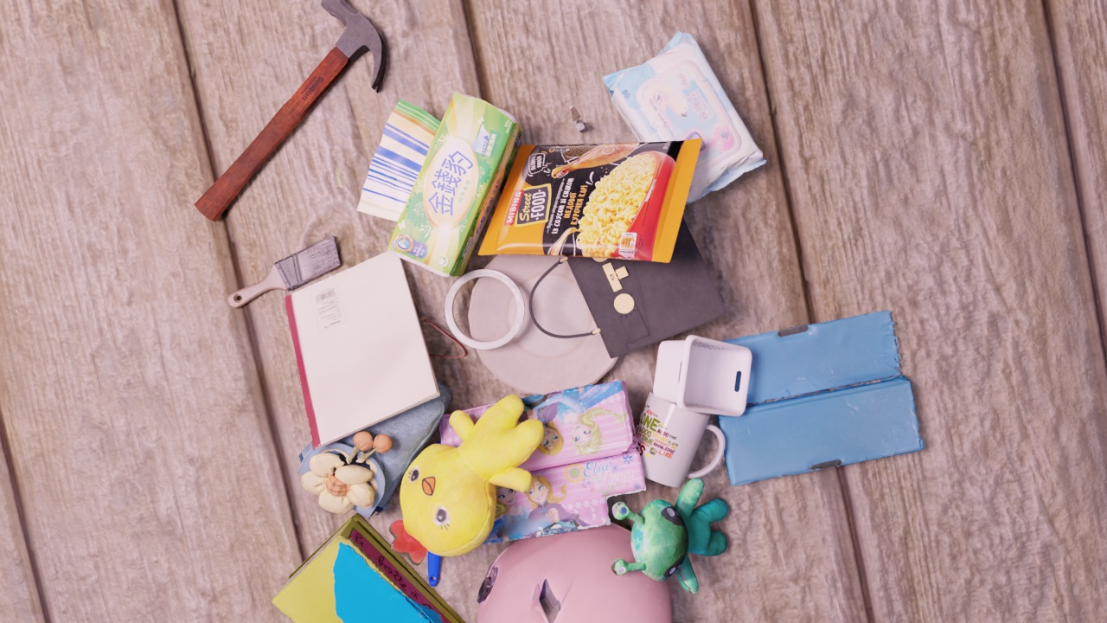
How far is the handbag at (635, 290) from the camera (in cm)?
89.7
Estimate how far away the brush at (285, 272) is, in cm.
95.3
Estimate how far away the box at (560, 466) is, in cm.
90.9
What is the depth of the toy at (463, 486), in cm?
87.2
